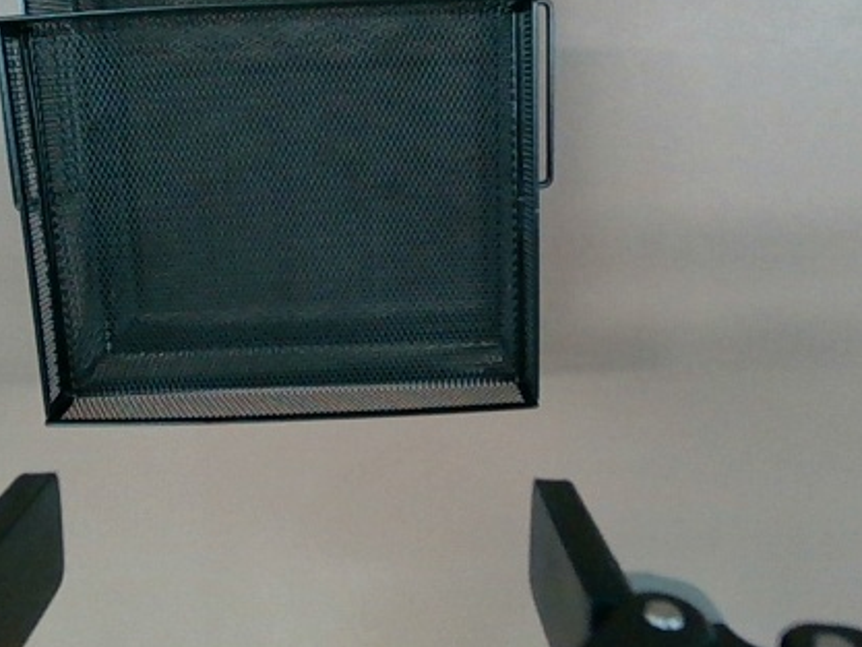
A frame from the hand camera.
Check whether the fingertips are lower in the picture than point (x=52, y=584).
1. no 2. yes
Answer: 1
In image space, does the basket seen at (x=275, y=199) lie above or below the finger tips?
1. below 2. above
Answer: 2
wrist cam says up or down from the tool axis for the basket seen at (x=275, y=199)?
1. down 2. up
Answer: 2
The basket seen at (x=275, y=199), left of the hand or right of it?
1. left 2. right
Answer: 1
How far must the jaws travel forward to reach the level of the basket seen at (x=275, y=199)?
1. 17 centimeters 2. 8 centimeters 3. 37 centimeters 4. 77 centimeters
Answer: 3
